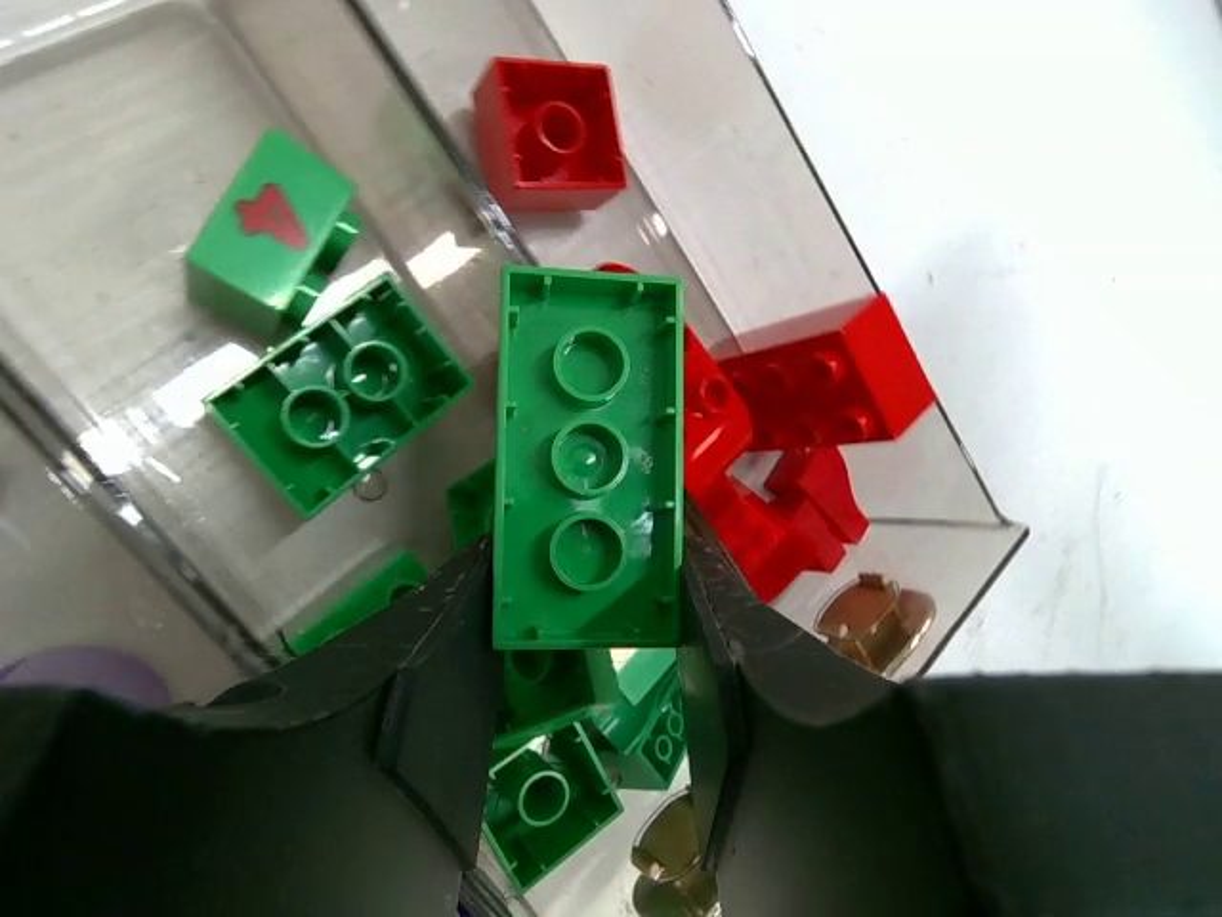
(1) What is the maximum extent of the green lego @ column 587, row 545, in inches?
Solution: about 2.5 inches
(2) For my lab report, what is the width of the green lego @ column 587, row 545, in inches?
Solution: about 1.2 inches
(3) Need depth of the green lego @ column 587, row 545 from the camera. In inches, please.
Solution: about 5.0 inches
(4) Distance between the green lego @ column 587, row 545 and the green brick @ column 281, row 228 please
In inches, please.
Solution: about 3.4 inches
